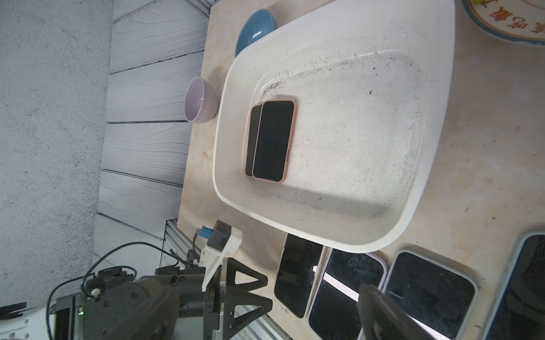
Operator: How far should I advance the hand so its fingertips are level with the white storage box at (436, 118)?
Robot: 106 mm in the pointing direction.
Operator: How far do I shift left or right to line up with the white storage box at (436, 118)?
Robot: Approximately 142 mm right.
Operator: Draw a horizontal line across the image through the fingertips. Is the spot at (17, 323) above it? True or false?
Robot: False.
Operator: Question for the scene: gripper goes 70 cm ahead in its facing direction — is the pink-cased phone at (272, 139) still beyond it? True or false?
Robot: False.
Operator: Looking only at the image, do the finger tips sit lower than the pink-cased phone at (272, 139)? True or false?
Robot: True.
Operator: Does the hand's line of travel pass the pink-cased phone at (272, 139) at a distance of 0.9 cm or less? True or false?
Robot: False.
